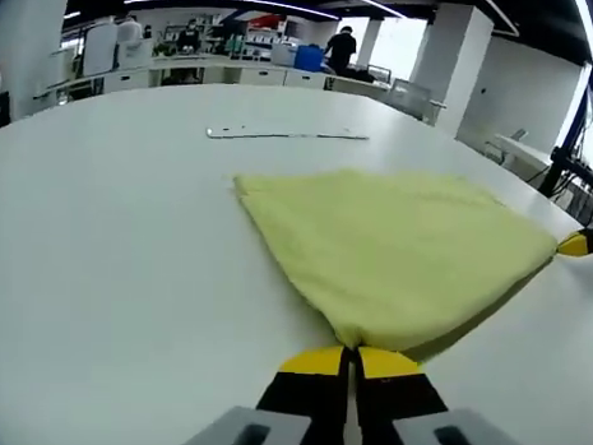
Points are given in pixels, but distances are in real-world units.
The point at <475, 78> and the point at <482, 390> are 515.9 centimeters apart.
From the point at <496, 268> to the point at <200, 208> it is 26.7 centimeters.
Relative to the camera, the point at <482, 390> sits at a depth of 10.5 centimeters.
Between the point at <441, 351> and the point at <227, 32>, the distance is 639.5 centimeters.
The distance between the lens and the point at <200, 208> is 22.5 centimeters.
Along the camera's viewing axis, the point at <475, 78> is 344.0 centimeters out.
